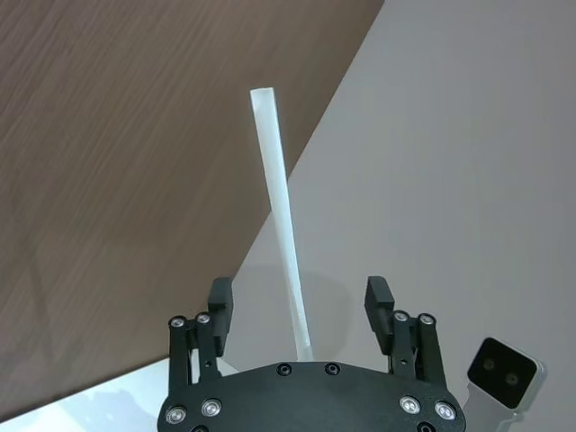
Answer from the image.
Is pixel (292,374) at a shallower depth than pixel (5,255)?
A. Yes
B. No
A. Yes
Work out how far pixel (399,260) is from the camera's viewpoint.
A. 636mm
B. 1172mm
A. 636mm
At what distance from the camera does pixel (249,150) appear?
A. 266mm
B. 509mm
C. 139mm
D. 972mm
B. 509mm
